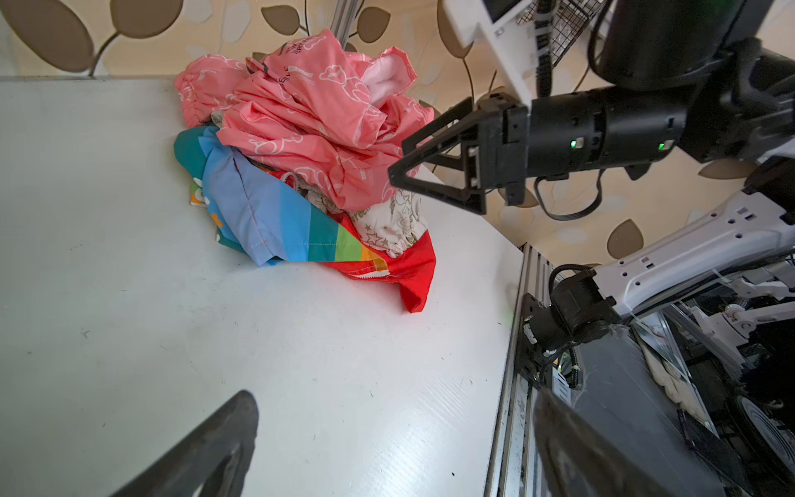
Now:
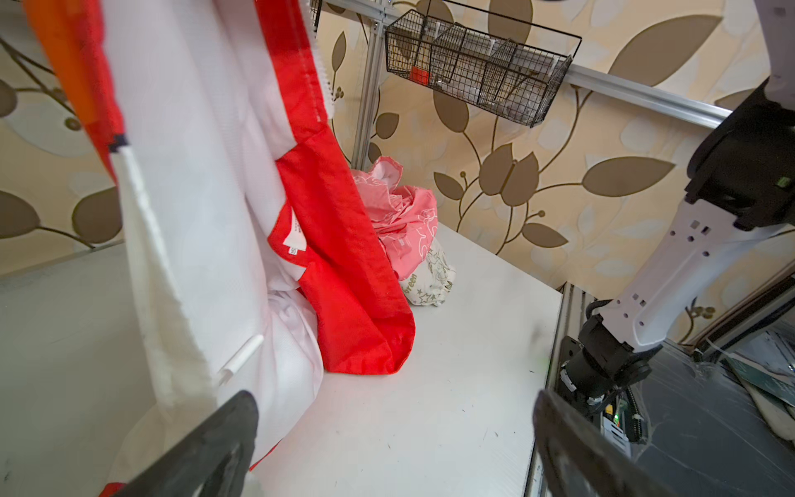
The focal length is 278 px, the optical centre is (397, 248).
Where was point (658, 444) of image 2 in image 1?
[589, 390]
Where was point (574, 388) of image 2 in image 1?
[535, 341]
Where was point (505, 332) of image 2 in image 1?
[478, 284]
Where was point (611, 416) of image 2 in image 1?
[557, 366]
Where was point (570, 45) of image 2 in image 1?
out of view
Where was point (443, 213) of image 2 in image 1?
hidden
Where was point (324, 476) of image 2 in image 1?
[301, 429]
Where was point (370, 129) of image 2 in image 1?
[350, 24]
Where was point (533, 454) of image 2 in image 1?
[501, 400]
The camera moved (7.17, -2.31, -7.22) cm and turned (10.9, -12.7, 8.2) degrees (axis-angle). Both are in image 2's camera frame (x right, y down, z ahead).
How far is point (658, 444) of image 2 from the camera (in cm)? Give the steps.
In image 1: (589, 390)
Lens distortion: small, but non-square pixels can throw off triangulation
Depth by eye ≈ 43.6 cm
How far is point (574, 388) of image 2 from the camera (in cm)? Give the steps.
In image 1: (535, 341)
Lens distortion: small, but non-square pixels can throw off triangulation
Depth by eye ≈ 45.8 cm
